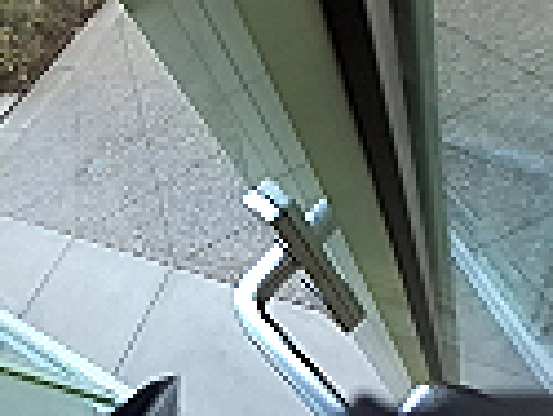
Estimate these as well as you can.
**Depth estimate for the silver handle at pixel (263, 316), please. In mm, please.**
The camera is 293 mm from the silver handle at pixel (263, 316).

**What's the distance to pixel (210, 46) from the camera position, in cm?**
Pixel (210, 46) sits about 21.3 cm away.

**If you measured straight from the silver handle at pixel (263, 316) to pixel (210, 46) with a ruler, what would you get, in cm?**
approx 18.7 cm

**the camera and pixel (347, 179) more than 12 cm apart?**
yes

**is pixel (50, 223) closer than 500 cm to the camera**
yes

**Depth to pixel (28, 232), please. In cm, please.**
Around 198.5 cm.

